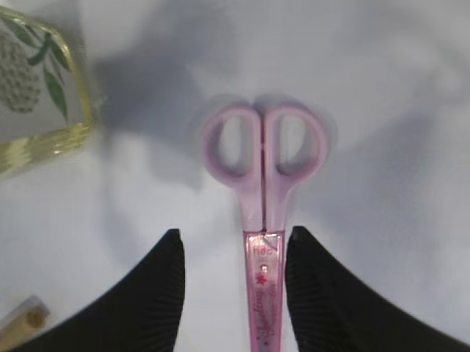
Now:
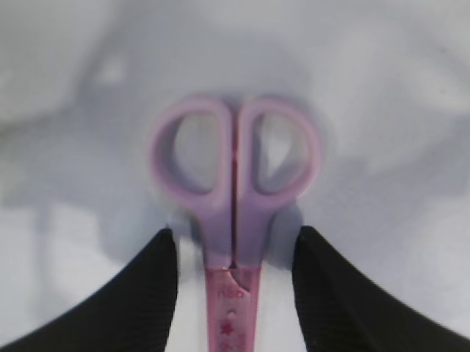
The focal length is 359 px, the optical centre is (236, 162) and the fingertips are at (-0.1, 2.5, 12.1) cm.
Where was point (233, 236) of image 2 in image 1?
[263, 206]
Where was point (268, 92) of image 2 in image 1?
[289, 96]
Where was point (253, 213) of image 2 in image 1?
[278, 189]
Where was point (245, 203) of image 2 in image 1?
[271, 181]
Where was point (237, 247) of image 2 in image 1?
[267, 215]
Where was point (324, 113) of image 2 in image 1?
[329, 114]
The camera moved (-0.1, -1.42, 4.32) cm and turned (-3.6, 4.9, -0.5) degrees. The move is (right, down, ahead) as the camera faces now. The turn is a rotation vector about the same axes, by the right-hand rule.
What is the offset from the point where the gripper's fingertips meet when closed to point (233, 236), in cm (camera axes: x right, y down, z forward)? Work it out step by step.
In image 1: (263, 206)
Lens distortion: small
With the camera's turn undone = (263, 206) rotated by (3.6, -4.9, 0.5) degrees = (232, 183)
Disparity in y = 183 - 236 = -53 px
Pixels from centre = 183 - 162 = 21 px
Depth = (focal length × move down - pixels from centre × move ahead) / disparity = (359 × (-1.42) - 21 × 4.32) / (-53) = (-509.78 - 90.72) / (-53) = -600.5 / (-53) = 11.3 cm
Right of the camera = (x - centre x) × depth / focal length = (233 - 236) × 11.3 / 359 = -0.1 cm
Down from the camera = (y - centre y) × depth / focal length = (236 - 162) × 11.3 / 359 = 2.3 cm
From the fingertips = (right, down, depth) - fingertips = (-0.1, 2.3, 11.3) - (-0.1, 2.5, 12.1) = (0.0, -0.2, -0.8) cm
Between the fingers? yes
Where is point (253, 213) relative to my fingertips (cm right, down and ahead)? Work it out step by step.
In image 1: (278, 189)
Lens distortion: small
With the camera's turn undone = (278, 189) rotated by (3.6, -4.9, 0.5) degrees = (247, 167)
Disparity in y = 167 - 213 = -46 px
Pixels from centre = 167 - 162 = 5 px
Depth = (focal length × move down - pixels from centre × move ahead) / disparity = (359 × (-1.42) - 5 × 4.32) / (-46) = (-509.78 - 21.6) / (-46) = -531.38 / (-46) = 11.6 cm
Right of the camera = (x - centre x) × depth / focal length = (253 - 236) × 11.6 / 359 = 0.5 cm
Down from the camera = (y - centre y) × depth / focal length = (213 - 162) × 11.6 / 359 = 1.6 cm
From the fingertips = (right, down, depth) - fingertips = (0.5, 1.6, 11.6) - (-0.1, 2.5, 12.1) = (0.6, -0.9, -0.5) cm
Between the fingers? maybe
